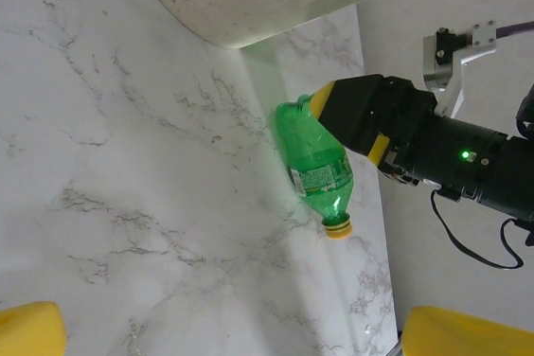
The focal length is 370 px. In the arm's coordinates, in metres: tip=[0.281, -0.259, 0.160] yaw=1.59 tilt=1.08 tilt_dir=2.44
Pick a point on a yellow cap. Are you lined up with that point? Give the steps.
Yellow cap: pixel (337, 230)
Where the gripper would land if it went straight down: (8, 301)
Offset right in the picture ≈ 0.318 m
Offset up in the picture ≈ 0.074 m
Picture right, in the arm's axes = (cos(yaw), sin(yaw)) = (cos(1.59), sin(1.59)) = (-0.019, 1.000)
Picture up, in the arm's axes = (-sin(yaw), cos(yaw)) = (-1.000, -0.019)
Move = offset right × picture right + offset up × picture up = 0.318 × (-0.019, 1.000) + 0.074 × (-1.000, -0.019) = (-0.080, 0.317) m
Target = tip + move = (0.281, -0.259) + (-0.080, 0.317) = (0.201, 0.058) m
Distance to move = √((-0.080)² + 0.317²) = 0.327 m
Lined up (within 0.02 m)? 0.327 ≥ 0.02, so no
